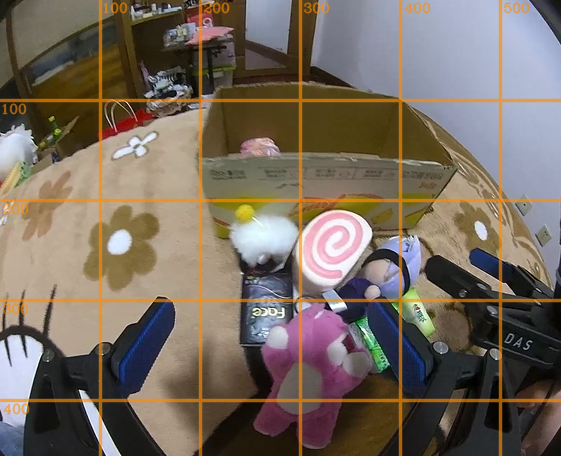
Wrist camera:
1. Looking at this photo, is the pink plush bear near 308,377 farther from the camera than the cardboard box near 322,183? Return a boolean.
False
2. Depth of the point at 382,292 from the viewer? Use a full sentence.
The camera sees the point at 382,292 at a depth of 6.7 inches.
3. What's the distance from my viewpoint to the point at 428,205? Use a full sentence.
The point at 428,205 is at a depth of 8.9 inches.
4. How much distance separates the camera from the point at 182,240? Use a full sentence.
Looking through the camera, the point at 182,240 is about 9.4 inches away.
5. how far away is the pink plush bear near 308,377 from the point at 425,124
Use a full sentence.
The point at 425,124 and the pink plush bear near 308,377 are 11.3 inches apart.
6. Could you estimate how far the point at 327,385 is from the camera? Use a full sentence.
Seen from the camera, the point at 327,385 lies at a depth of 5.1 inches.
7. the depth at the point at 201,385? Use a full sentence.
Relative to the camera, the point at 201,385 sits at a depth of 6.2 inches.
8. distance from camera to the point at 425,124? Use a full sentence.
The image puts the point at 425,124 at a depth of 8.5 inches.
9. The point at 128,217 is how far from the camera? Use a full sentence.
From the lens, the point at 128,217 is about 9.8 inches away.
